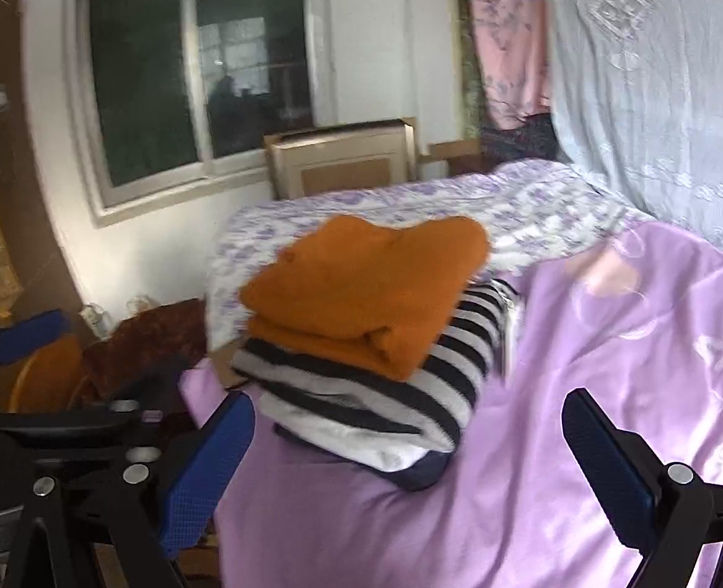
From the camera, how far is pixel (592,13)? [mm] Roughly is fine. -> 643 millimeters
From the camera, how far is pixel (438,348)? [mm] Roughly is fine. -> 269 millimeters
From the camera, how far is pixel (544,553)? [mm] Roughly is fine. -> 236 millimeters
From the camera, how far is pixel (361,369)? [mm] Roughly is fine. -> 255 millimeters
From the camera, how far is pixel (489,568)? [mm] Roughly is fine. -> 236 millimeters
